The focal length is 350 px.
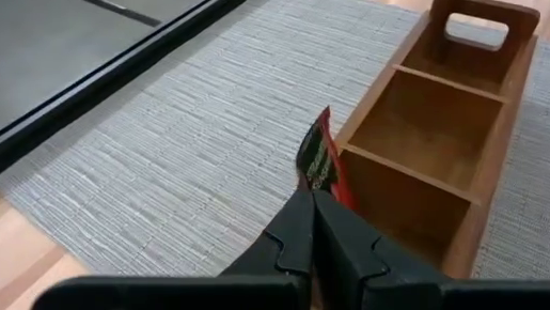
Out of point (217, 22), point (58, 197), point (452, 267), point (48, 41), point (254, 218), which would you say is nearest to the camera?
point (452, 267)

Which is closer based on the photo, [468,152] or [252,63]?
[468,152]

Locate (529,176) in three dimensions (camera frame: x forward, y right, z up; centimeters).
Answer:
(21.4, 16.2, -1.4)

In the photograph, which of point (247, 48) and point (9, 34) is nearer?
point (247, 48)

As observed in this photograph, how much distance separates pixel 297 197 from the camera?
3.86 inches

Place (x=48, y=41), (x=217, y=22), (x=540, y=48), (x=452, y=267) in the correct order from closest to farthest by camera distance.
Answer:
(x=452, y=267) < (x=540, y=48) < (x=217, y=22) < (x=48, y=41)

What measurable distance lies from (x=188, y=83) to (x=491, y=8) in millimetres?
238

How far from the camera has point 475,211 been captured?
148mm

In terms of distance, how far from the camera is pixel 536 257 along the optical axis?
0.181 metres

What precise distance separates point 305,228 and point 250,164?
0.162 meters

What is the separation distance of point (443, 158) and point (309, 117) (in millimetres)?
99

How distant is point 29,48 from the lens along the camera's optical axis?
5.777 ft

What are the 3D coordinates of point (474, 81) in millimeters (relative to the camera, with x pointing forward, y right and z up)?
(262, 156, 57)

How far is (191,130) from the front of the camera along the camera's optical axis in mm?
263

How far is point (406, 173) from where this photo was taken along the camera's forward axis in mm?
162

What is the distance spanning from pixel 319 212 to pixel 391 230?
0.386 feet

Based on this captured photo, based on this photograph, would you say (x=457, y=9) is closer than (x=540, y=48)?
Yes

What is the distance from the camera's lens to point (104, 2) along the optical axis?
210.6cm

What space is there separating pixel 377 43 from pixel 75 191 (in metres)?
0.279

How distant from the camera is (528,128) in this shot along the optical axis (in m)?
0.240

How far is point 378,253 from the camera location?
66 mm

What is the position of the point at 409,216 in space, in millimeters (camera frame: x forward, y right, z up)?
(180, 71, -32)

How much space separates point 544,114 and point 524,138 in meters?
0.033
